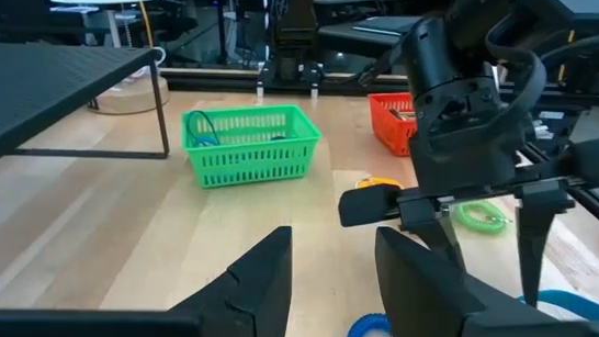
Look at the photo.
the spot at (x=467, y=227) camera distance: 18 in
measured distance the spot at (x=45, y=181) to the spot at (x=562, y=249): 26 in
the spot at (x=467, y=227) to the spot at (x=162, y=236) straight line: 15 in
